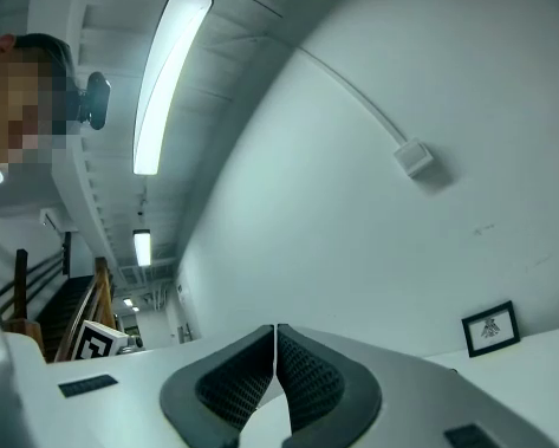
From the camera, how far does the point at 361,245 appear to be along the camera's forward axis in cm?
59.5

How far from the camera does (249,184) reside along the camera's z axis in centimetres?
109.1

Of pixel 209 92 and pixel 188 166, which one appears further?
pixel 188 166

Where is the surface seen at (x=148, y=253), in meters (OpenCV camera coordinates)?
(-1.899, 0.401, 2.202)

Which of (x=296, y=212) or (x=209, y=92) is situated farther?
(x=209, y=92)

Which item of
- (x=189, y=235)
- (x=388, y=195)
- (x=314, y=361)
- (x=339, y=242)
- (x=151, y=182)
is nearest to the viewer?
(x=314, y=361)

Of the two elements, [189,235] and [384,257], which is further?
[189,235]

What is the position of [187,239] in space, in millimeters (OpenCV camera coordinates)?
(-1275, 200, 2290)

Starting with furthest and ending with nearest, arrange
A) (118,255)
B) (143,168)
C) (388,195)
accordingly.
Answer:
(118,255) → (143,168) → (388,195)

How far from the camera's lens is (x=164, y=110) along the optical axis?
2.681 feet

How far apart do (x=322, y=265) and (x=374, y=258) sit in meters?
0.222

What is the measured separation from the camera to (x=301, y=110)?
76.3 cm

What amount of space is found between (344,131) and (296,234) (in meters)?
0.476

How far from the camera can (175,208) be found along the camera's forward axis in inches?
86.04

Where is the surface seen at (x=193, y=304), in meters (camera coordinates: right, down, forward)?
(-1.304, 1.201, 2.365)

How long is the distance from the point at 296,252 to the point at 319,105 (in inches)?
25.97

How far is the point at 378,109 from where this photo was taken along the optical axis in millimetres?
516

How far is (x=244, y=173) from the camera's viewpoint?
1.135 metres

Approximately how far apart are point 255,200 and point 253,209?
0.061 m

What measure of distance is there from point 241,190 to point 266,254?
46.6 cm

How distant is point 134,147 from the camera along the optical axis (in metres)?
0.908

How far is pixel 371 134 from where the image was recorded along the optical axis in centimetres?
54.7
